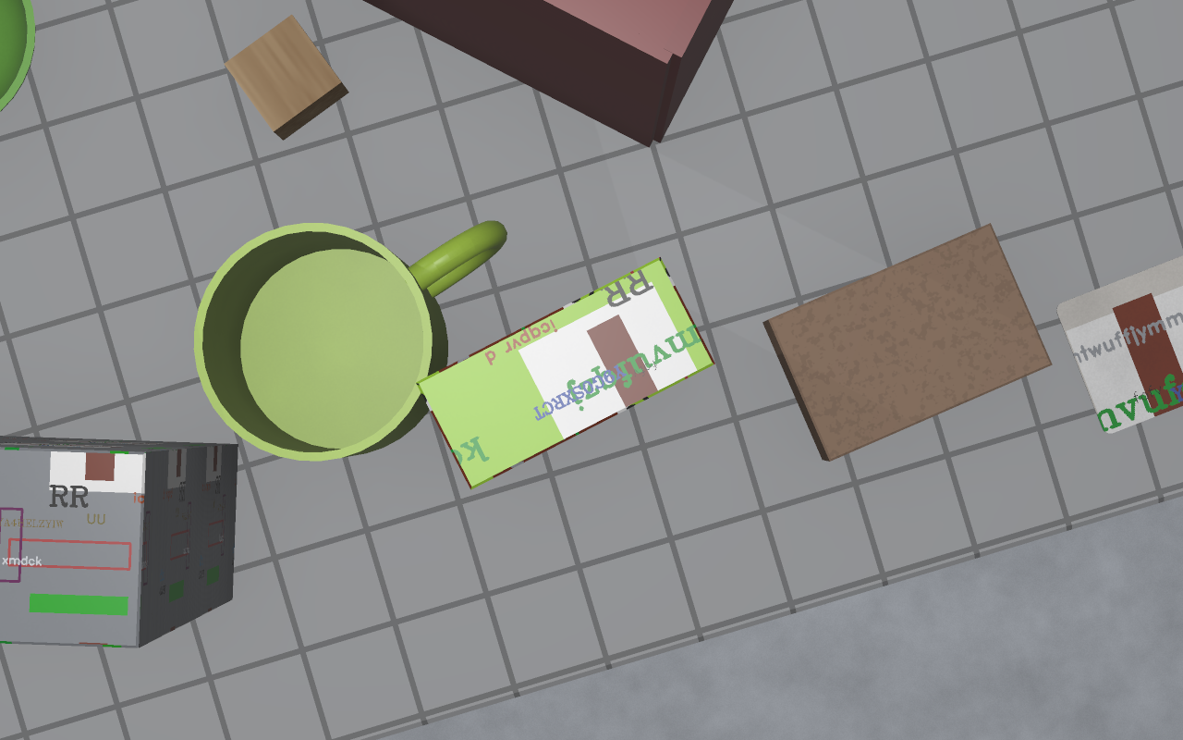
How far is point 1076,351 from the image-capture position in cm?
100.8

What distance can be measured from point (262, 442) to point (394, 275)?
0.123 metres

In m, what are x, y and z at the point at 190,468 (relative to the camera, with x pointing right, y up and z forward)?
(-0.137, -0.034, 0.890)

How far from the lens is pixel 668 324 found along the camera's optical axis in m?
0.817

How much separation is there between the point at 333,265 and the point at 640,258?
0.389 feet

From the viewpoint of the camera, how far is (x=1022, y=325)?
97.5cm

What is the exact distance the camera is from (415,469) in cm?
100.8

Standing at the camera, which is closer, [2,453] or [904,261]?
[2,453]

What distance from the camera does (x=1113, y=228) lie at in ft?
3.313

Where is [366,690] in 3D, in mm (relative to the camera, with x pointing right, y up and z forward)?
(-87, -123, 1007)

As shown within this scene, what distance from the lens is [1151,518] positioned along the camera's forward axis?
1.892 metres

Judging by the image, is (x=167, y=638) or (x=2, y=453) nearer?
(x=2, y=453)

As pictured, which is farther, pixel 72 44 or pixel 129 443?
pixel 72 44

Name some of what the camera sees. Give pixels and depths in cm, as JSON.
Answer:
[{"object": "mug", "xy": [328, 337], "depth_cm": 100.5}, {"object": "box", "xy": [565, 373], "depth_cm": 81.6}]

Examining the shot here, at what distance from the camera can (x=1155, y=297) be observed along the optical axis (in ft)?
3.309

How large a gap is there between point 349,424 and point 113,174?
0.438 feet

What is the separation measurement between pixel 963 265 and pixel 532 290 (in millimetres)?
165

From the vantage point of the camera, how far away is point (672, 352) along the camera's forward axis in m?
0.817
